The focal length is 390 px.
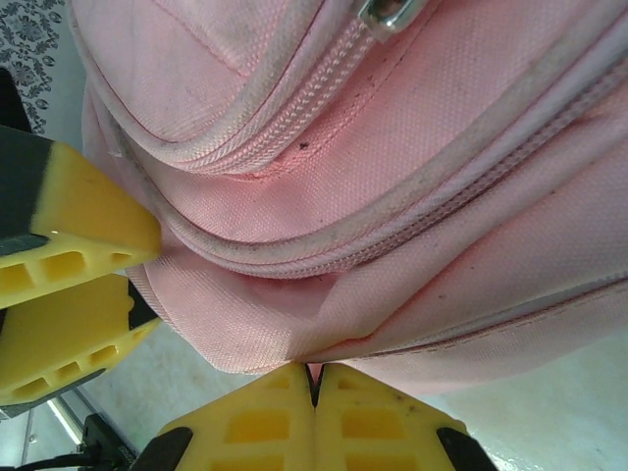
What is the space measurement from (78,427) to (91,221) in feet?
1.558

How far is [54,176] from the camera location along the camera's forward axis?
103 mm

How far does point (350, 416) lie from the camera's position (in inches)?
2.75

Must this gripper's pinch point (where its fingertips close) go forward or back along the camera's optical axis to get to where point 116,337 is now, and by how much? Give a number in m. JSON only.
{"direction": "forward", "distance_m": 0.049}

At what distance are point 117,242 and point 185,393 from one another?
24.9cm

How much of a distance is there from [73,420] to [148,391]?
0.642 feet

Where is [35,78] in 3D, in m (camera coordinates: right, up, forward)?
(-0.378, 0.218, 0.519)

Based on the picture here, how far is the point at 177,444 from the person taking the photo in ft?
0.193

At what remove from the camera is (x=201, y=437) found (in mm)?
61

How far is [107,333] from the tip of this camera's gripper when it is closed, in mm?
92

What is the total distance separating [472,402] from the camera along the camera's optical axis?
0.173m

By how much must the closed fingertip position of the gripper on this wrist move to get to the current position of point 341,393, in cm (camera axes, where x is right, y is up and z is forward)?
(0.5, 0.5, -1.8)

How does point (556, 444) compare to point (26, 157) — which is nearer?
point (26, 157)

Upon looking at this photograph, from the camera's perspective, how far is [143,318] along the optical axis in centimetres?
14.9

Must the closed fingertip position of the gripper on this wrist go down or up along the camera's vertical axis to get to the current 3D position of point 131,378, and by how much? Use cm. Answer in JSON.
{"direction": "down", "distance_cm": 10.2}

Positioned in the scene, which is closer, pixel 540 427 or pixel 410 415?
pixel 410 415

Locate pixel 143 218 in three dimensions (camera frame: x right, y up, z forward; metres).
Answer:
(-0.056, 0.007, 0.125)

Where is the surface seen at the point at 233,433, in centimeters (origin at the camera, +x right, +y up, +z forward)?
(-1.4, -3.4, 6.8)

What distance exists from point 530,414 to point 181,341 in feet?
0.869

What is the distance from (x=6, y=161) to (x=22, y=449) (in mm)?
673

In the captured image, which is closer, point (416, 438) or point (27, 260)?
point (416, 438)

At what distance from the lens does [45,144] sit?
0.108 metres

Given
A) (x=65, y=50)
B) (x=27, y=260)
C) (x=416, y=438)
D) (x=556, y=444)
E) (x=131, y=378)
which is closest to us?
(x=416, y=438)

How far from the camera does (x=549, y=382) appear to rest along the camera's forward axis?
0.508 ft

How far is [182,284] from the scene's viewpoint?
0.129 metres

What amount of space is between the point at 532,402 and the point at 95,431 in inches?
16.72

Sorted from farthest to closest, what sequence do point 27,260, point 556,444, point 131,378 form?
point 131,378 → point 556,444 → point 27,260
